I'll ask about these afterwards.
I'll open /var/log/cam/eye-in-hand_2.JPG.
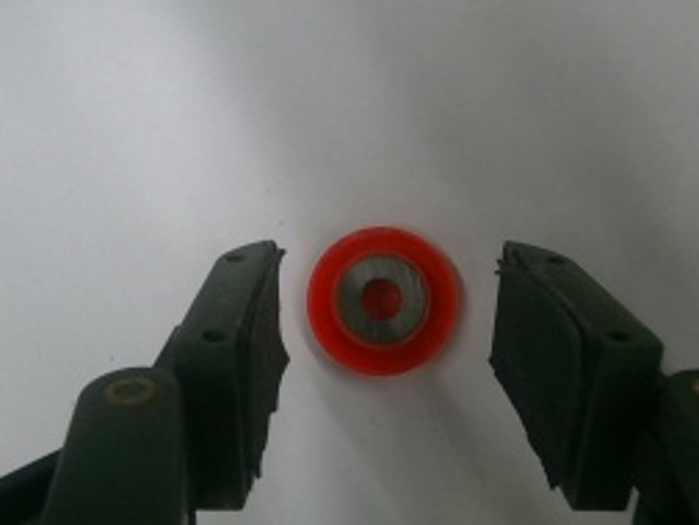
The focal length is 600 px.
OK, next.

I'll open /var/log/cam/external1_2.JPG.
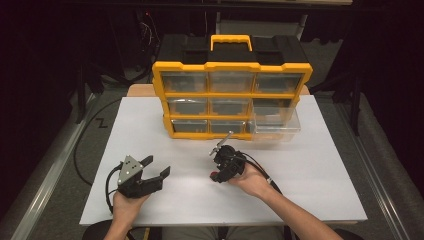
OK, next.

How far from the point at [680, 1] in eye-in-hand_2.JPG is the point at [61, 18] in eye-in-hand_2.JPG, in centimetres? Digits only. 13.9
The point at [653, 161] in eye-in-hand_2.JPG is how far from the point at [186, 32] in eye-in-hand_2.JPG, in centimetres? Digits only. 10.6
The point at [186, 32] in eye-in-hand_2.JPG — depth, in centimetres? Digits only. 13.8
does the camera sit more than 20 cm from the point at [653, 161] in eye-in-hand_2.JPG No
